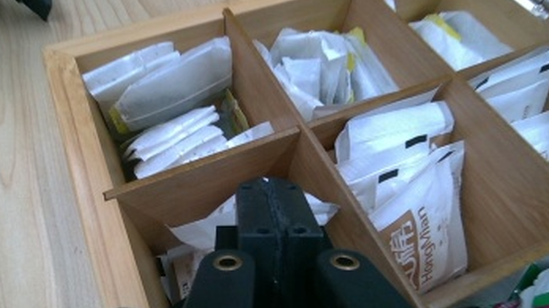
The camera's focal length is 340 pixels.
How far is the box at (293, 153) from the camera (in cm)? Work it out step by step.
True size ≈ 16.5 cm
Edge pixels: (67, 153), (535, 153)
Apparent size = 535 - 67 = 468 px
Distance from the camera = focal length * true size / apparent size = 340 * 16.5 / 468 = 12.0 cm
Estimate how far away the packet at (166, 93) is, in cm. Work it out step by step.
True size ≈ 5.6 cm
Edge pixels: (123, 119), (231, 56)
Apparent size = sqrt((231 - 123)^2 + (119 - 56)^2) = 125 px
Distance from the camera = focal length * true size / apparent size = 340 * 5.6 / 125 = 15.2 cm
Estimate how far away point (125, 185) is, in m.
0.110
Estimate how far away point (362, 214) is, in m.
0.107
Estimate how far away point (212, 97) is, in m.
0.166
